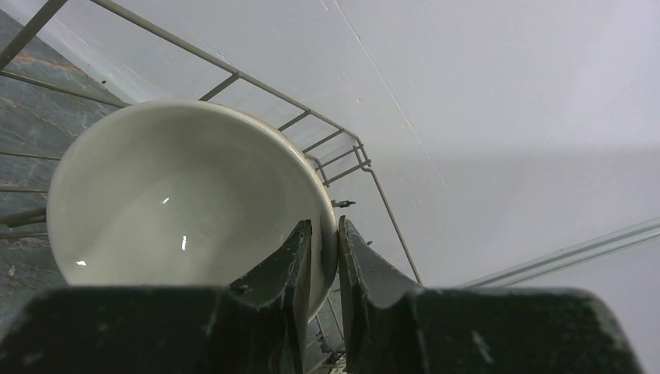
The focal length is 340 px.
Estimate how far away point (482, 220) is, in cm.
62.6
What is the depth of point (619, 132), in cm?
49.8
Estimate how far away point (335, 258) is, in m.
0.141
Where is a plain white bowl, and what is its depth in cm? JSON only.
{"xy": [186, 187], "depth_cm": 16.9}
